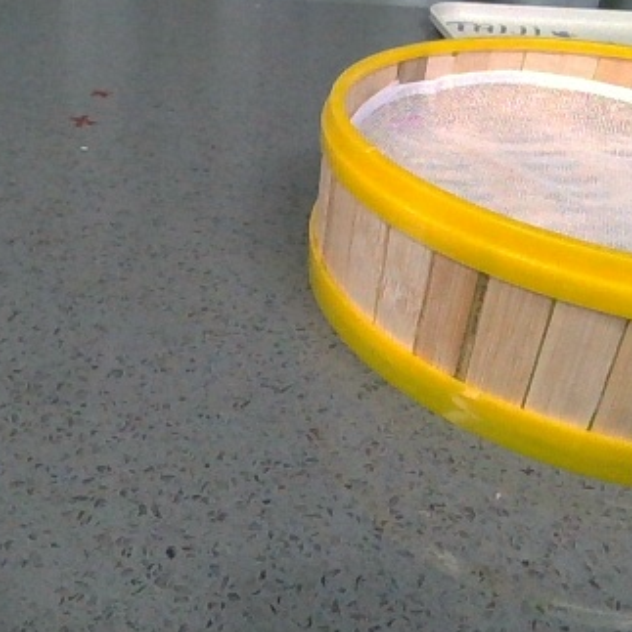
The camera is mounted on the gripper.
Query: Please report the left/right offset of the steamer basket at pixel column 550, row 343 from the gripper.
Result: Right: 7.3 centimetres
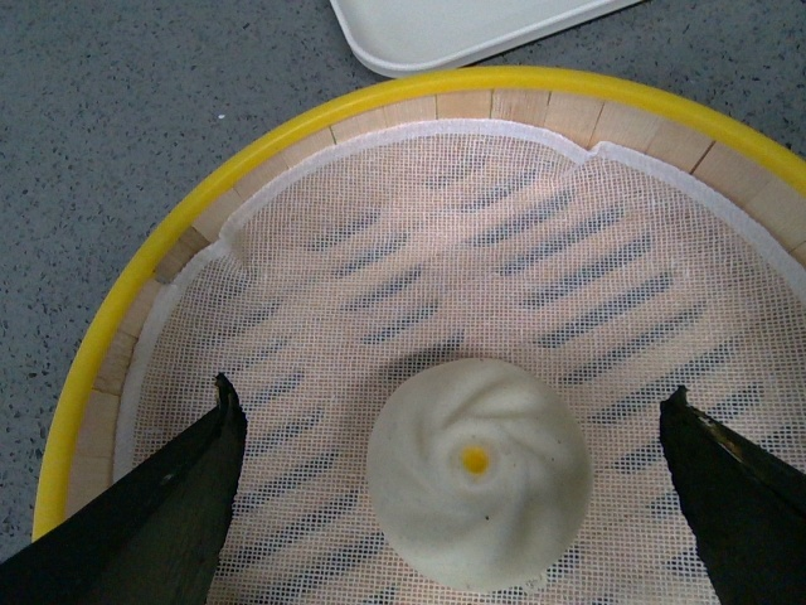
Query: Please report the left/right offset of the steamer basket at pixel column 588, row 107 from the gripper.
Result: Right: 4.7 centimetres
